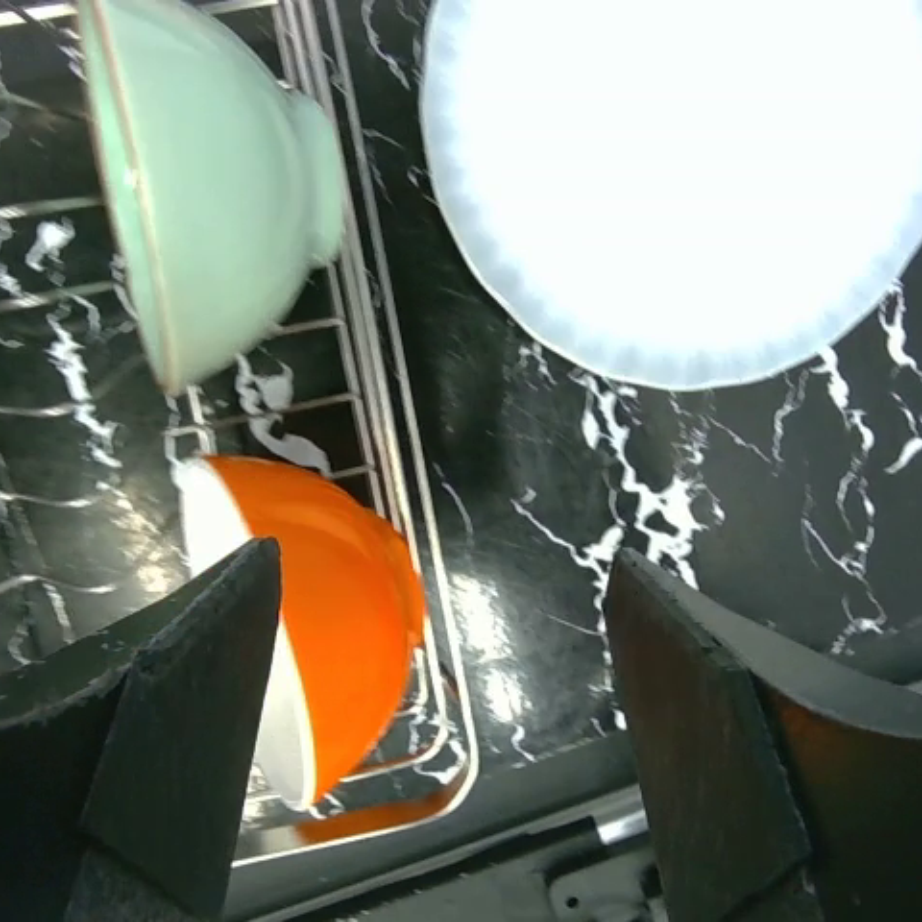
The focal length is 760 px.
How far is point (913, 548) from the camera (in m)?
0.355
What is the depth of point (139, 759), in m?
0.084
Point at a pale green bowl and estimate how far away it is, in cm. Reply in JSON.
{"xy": [219, 162], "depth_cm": 19.6}
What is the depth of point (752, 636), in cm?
9.7
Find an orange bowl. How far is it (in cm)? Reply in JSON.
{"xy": [352, 590], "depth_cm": 22.0}
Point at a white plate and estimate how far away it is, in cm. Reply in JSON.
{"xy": [690, 191], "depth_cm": 31.4}
